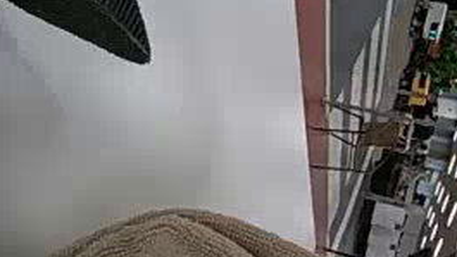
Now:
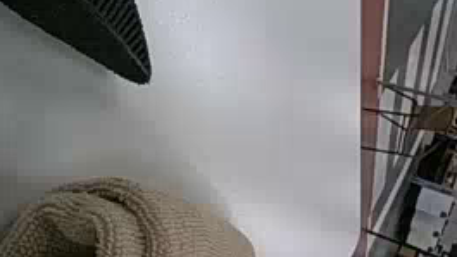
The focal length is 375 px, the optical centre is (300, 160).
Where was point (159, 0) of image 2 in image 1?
hidden
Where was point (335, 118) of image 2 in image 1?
[273, 126]
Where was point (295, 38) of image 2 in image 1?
[226, 49]
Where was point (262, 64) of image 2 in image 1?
[195, 72]
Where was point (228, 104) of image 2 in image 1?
[163, 108]
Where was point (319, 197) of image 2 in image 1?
[265, 203]
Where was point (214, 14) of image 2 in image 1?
hidden
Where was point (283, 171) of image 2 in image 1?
[225, 176]
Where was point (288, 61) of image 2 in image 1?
[221, 70]
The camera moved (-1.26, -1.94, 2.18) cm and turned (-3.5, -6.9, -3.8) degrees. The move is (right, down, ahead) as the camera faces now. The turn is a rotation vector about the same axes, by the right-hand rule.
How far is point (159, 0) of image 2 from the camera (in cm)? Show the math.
Match in image 1: hidden, so can't triangulate
Depth ≈ 15.9 cm
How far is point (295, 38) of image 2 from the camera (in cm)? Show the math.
Match in image 1: (226, 49)
Lens distortion: small
Corrected for the turn = (226, 49) rotated by (3.5, 6.9, 3.8) degrees = (279, 22)
Disparity in x = 279 - 295 = -16 px
Pixels from centre = 279 - 300 = -21 px
Depth = (focal length × move right - pixels from centre × move ahead) / disparity = (375 × (-1.26) - (-21) × 2.18) / (-16) = (-472.5 - (-45.78)) / (-16) = -426.72 / (-16) = 26.7 cm
